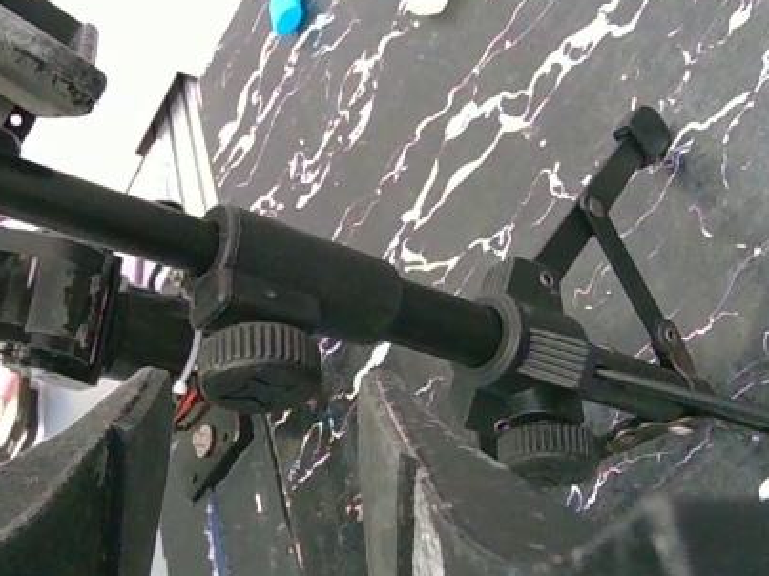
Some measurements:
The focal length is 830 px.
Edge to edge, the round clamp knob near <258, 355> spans 0.8 inches.
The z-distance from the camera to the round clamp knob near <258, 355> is 5.6 inches.
